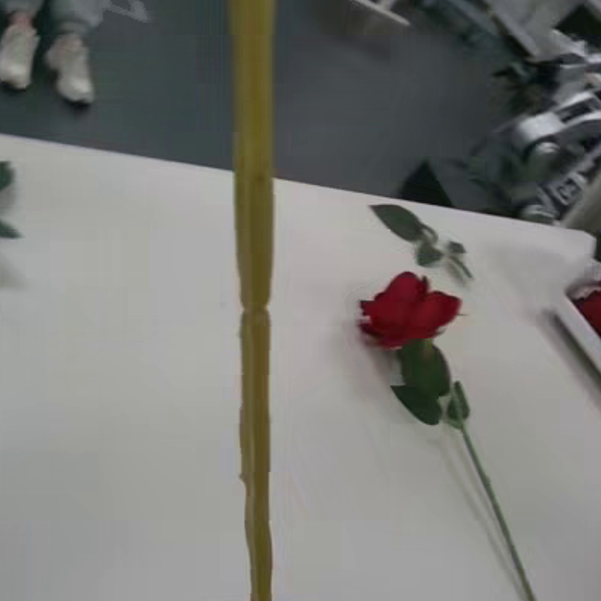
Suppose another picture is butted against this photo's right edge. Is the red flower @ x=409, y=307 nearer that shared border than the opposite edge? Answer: yes
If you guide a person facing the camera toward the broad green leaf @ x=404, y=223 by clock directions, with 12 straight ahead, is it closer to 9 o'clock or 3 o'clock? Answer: 9 o'clock
